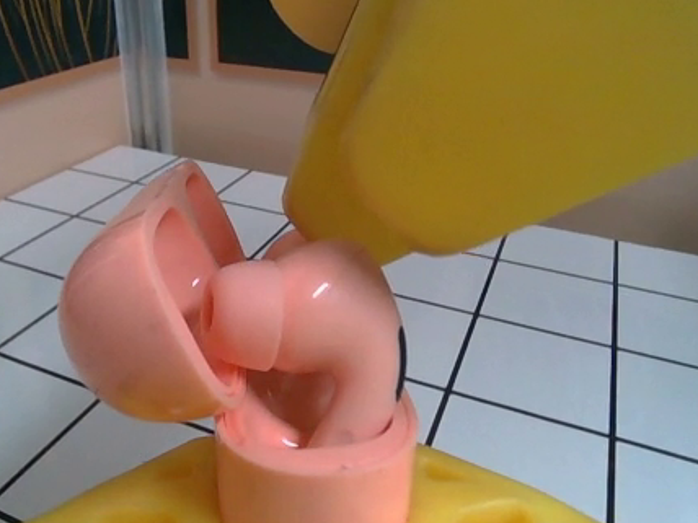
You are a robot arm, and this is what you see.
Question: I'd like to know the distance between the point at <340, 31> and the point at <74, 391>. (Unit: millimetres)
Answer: approx. 498 millimetres

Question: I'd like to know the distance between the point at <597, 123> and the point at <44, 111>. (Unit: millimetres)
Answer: approx. 744 millimetres

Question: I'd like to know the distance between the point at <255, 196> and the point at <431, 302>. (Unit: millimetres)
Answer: approx. 258 millimetres

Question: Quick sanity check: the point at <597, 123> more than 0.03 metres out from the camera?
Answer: yes

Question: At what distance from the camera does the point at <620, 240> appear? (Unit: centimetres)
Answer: approx. 71.4 centimetres

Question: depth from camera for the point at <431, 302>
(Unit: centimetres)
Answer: approx. 52.9 centimetres

